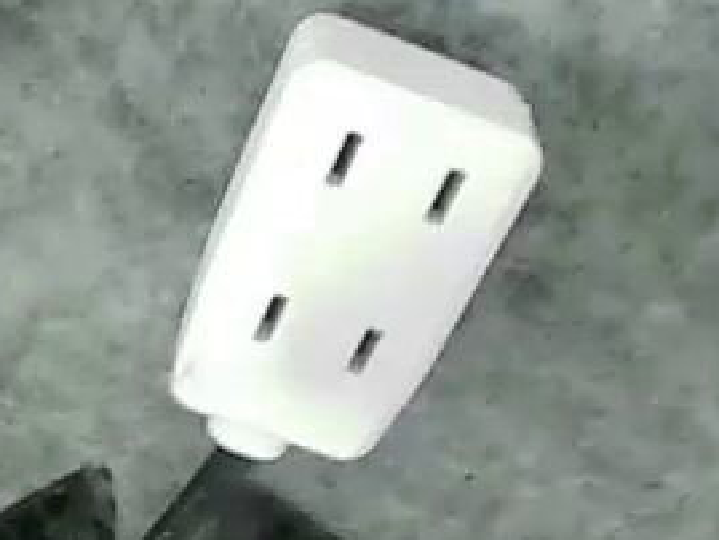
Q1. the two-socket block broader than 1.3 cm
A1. Yes.

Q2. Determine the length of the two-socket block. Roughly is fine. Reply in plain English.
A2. It comes to about 6 cm.

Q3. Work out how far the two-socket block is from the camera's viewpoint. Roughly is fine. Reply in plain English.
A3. 14 cm from the camera.

